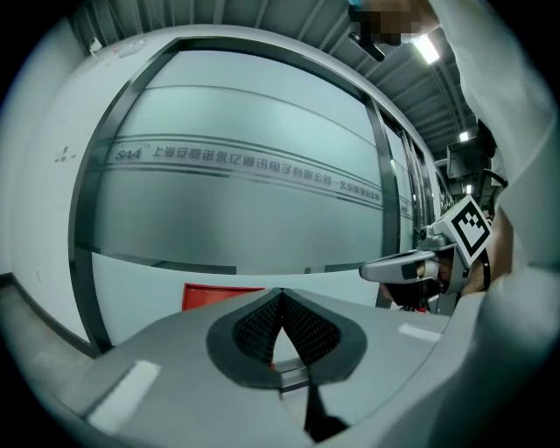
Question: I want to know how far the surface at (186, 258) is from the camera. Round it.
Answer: Around 50 cm

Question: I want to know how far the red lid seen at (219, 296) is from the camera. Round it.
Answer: Around 51 cm

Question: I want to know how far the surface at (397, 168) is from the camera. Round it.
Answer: Around 106 cm

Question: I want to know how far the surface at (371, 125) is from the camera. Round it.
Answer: Around 100 cm

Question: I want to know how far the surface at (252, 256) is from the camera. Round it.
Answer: Around 59 cm

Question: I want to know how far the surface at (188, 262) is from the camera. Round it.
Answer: Around 50 cm

